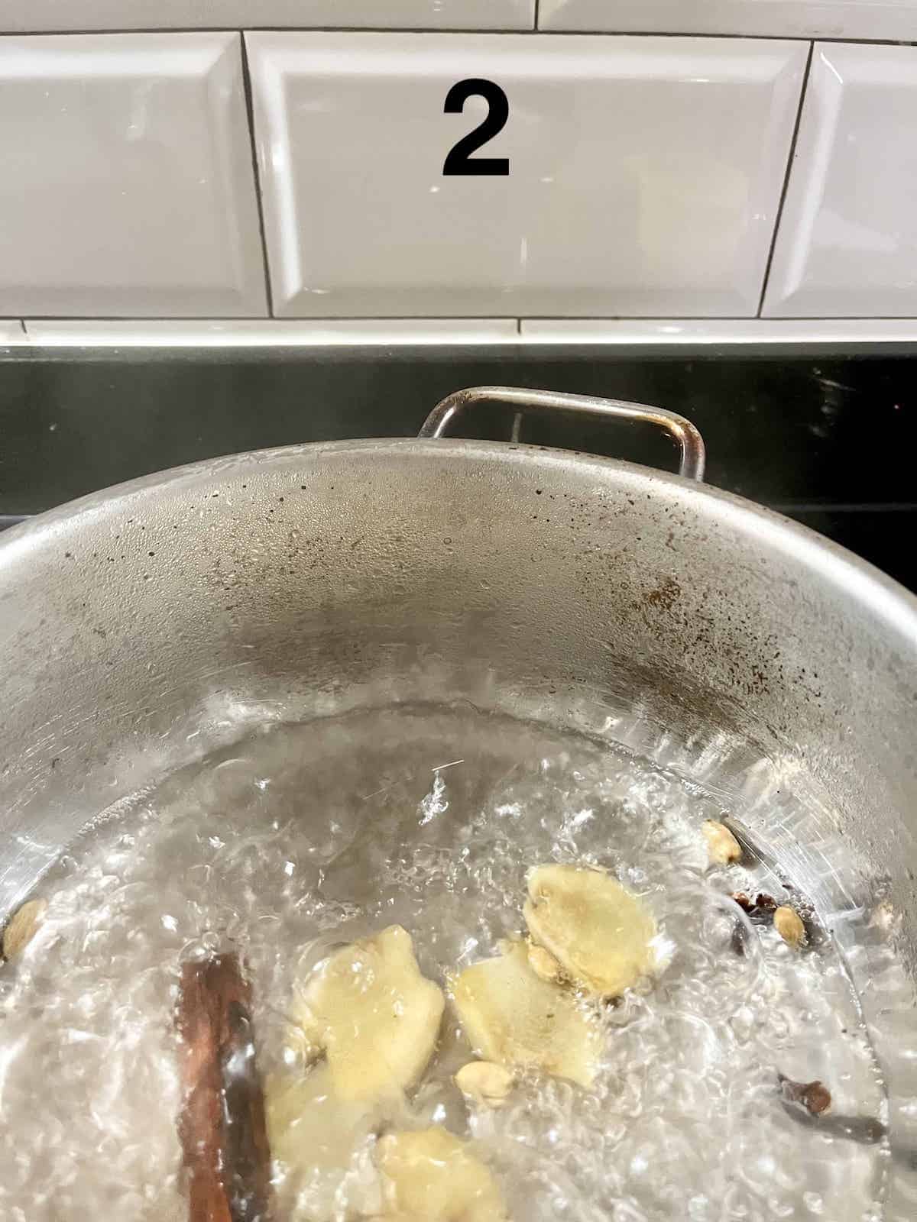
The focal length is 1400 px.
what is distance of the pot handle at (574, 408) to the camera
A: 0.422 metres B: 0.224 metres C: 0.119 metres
A: 0.422 metres
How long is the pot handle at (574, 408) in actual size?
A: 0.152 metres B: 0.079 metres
B: 0.079 metres
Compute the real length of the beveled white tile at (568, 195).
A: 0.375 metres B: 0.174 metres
B: 0.174 metres
